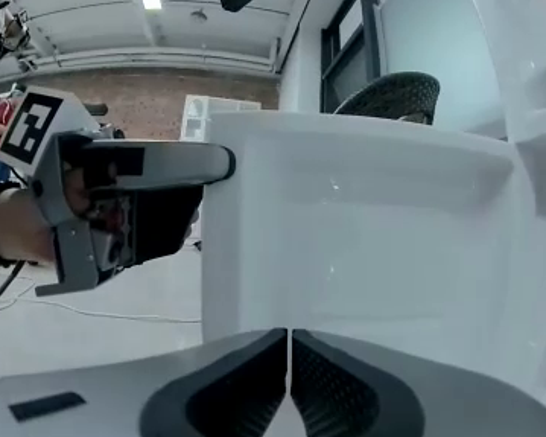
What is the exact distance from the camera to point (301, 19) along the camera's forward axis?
2155mm

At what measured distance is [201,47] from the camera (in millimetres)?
2736

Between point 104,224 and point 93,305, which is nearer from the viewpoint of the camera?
point 104,224

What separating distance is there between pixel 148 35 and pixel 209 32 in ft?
2.756

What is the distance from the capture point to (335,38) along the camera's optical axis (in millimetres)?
2190

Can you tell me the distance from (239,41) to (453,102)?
3216 mm

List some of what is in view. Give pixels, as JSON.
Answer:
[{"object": "door", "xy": [353, 236]}]

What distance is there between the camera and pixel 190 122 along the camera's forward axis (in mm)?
2824

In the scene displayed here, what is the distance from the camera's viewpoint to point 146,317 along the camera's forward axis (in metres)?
0.628

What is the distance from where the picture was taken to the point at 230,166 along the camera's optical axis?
0.161m

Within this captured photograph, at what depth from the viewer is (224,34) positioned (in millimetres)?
2730

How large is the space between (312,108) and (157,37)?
8.462 feet

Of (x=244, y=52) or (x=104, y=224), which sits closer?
(x=104, y=224)

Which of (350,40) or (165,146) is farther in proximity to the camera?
(350,40)

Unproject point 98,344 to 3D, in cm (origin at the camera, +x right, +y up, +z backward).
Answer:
(-43.1, -30.4, -44.9)

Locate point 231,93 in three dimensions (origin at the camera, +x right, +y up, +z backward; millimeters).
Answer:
(-631, 1856, -3174)

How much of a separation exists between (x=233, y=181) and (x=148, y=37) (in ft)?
12.329

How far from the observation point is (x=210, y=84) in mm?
3119
